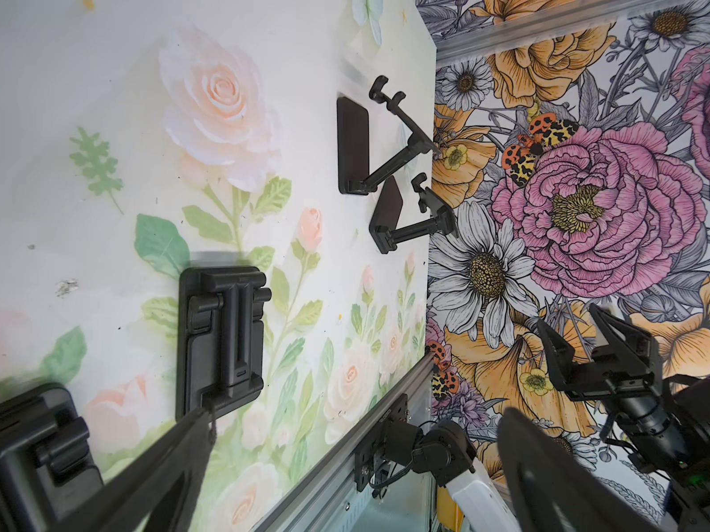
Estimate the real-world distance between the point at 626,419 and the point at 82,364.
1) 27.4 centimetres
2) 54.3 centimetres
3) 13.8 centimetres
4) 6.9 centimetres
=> 2) 54.3 centimetres
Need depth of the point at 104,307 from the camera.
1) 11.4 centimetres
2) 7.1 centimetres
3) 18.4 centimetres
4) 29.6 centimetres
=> 3) 18.4 centimetres
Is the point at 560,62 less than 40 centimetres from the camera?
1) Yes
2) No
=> 2) No
